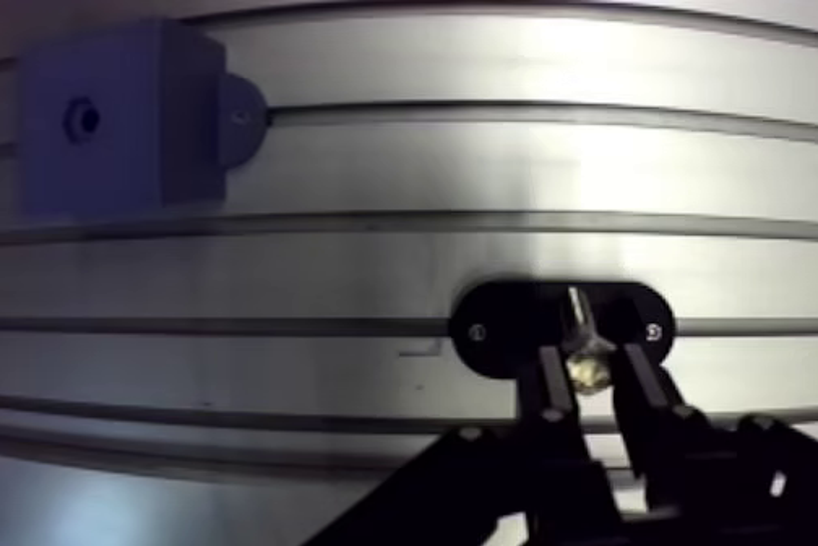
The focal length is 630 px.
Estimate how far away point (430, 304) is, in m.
0.288
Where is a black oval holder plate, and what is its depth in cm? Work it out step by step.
Position in the image: (508, 311)
Opposite edges: (448, 329), (674, 329)
Span in pixels = 674 - 448 = 226 px
Physical span ≈ 10.4 cm
Distance from the camera = focal length × physical span / span in pixels = 630 × 10.4 / 226 = 29.0 cm
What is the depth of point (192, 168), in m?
0.234
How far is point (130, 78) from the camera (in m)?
0.196
